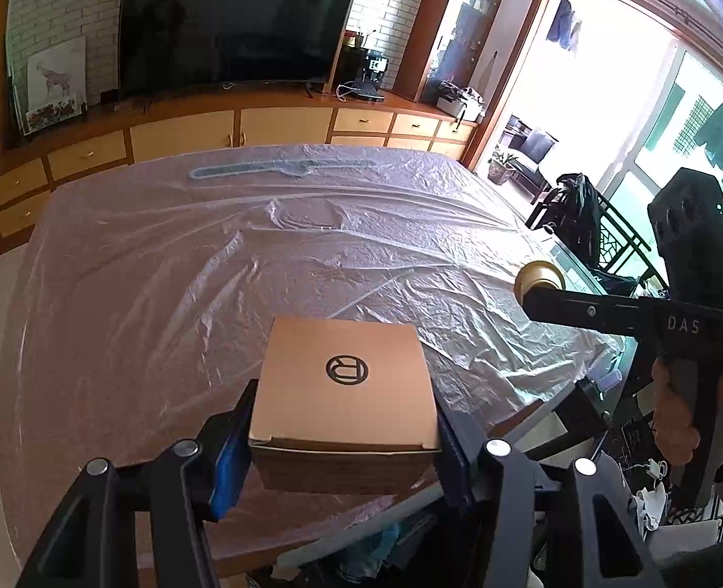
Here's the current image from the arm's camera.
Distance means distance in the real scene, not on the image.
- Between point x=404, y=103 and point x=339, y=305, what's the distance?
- I get 2.27 m.
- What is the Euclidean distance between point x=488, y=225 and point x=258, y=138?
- My estimate is 1.52 m.
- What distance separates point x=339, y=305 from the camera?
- Looks like 0.26 m.
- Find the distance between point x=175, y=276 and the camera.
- Depth: 0.23 m.
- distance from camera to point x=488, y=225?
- Roughly 0.43 m from the viewpoint.
